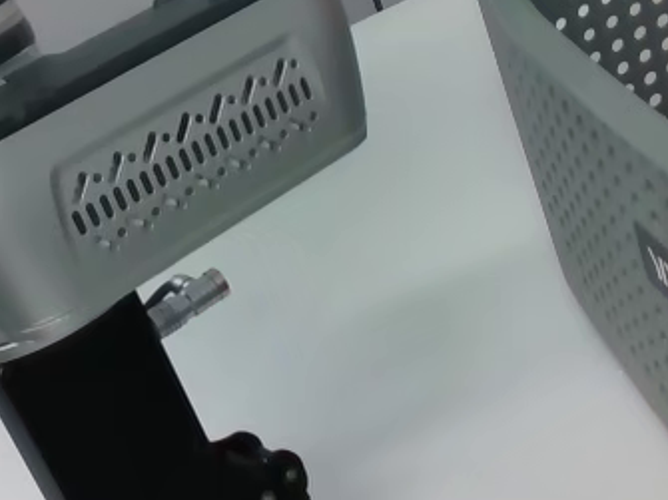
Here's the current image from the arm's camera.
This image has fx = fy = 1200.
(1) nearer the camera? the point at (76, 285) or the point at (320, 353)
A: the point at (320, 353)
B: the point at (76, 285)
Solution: B
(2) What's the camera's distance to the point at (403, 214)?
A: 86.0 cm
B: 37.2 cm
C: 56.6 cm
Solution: C
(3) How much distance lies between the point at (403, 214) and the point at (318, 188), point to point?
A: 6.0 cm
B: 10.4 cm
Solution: A
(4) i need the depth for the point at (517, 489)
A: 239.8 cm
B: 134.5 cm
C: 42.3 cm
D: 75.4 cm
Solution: C
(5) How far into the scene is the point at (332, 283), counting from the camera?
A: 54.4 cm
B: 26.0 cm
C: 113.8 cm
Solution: A
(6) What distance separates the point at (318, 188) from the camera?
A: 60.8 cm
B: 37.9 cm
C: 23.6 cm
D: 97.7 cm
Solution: A
